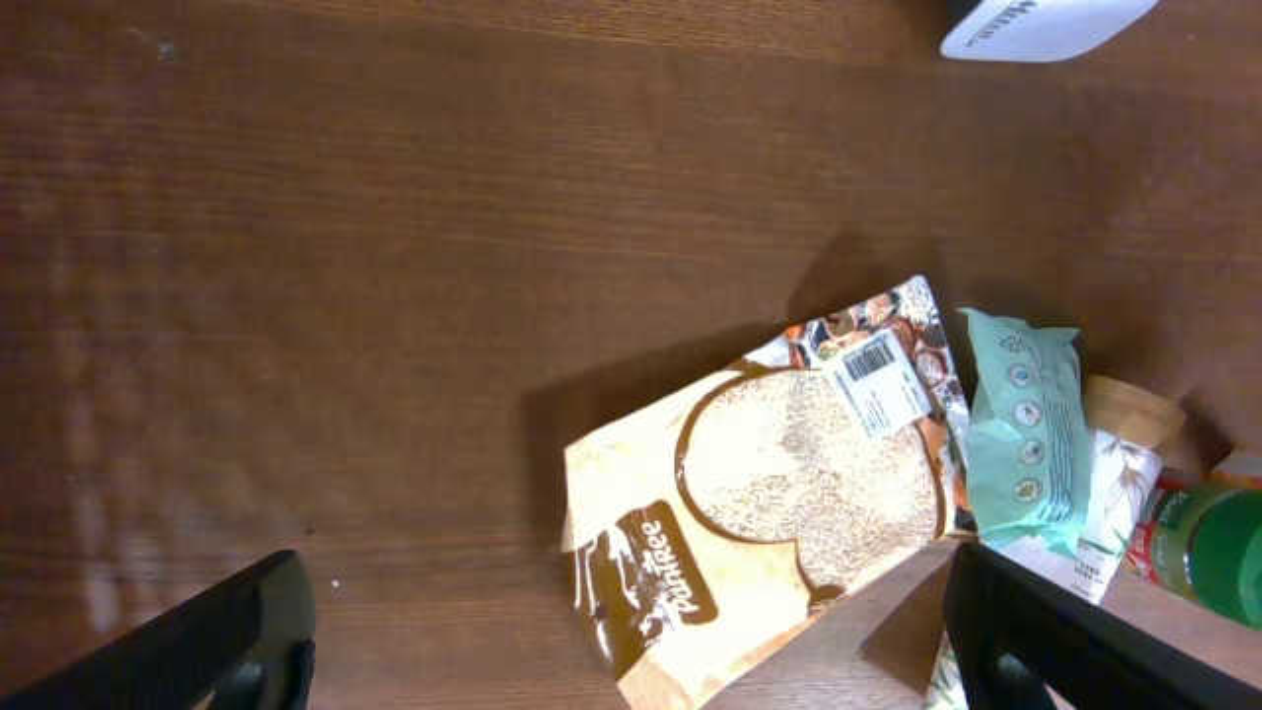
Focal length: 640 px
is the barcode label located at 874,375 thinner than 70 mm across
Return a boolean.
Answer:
true
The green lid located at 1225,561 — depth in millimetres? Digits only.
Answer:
300
